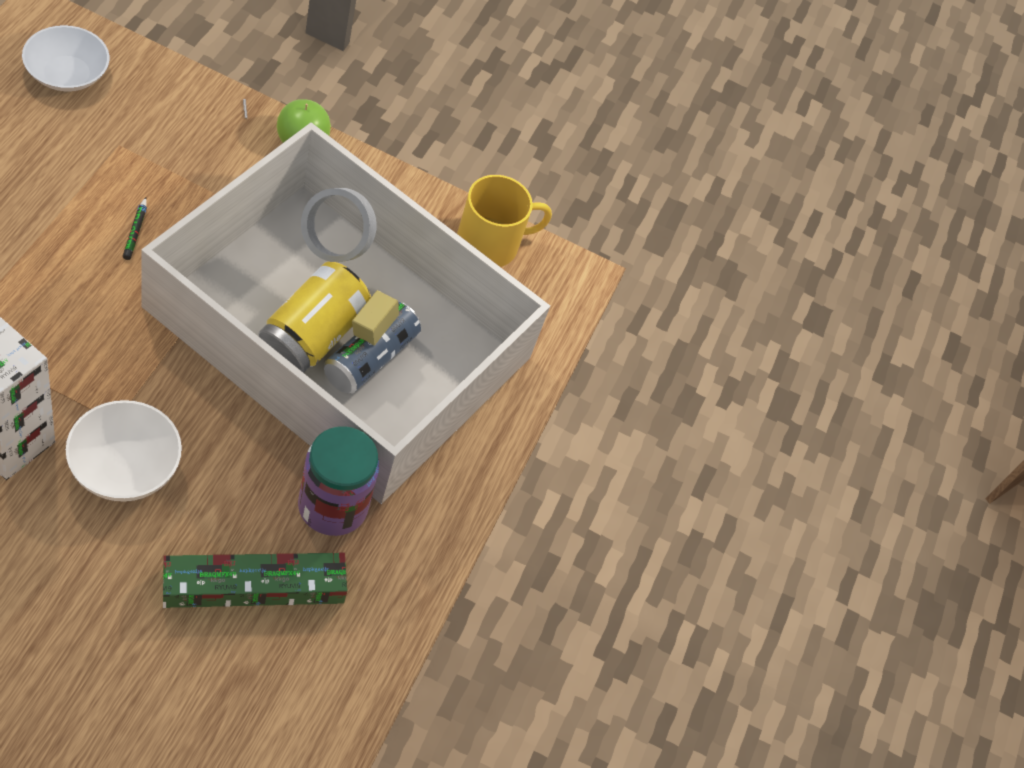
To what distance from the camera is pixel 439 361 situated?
194.0cm

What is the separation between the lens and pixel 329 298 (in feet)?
6.065

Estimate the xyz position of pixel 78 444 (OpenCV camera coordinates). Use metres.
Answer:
(-0.504, 0.070, 1.754)

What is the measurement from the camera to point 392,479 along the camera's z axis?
1781mm

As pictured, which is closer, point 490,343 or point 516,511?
point 490,343

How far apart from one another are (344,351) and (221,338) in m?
0.151

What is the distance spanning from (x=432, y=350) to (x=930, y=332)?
1.710 metres

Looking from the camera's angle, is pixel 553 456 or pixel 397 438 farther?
pixel 553 456

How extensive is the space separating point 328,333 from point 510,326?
243 millimetres

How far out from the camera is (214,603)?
1699 millimetres

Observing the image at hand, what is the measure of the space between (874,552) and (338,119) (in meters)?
1.458

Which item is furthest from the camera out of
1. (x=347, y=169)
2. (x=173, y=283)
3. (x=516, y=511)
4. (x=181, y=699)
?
(x=516, y=511)

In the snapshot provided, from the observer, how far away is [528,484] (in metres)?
2.902

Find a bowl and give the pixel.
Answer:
[123, 450]

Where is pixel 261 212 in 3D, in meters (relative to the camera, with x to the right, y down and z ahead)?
(-0.330, -0.226, 1.988)

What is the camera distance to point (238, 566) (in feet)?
5.579

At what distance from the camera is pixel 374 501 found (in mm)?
1819

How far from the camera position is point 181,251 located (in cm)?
186.8
